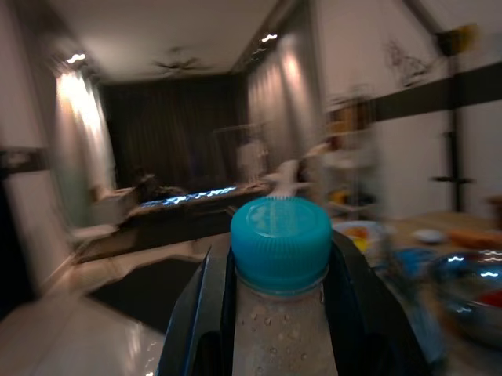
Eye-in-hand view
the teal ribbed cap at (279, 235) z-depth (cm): 7.7
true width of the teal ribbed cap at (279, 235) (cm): 2.5
